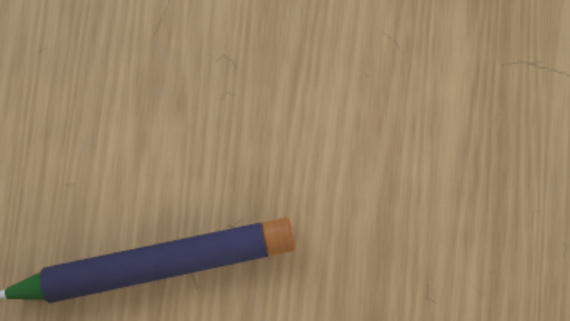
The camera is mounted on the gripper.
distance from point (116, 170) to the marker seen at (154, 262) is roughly 1.7 in
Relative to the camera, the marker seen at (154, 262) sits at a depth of 9.3 in.
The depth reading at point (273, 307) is 9.7 in.
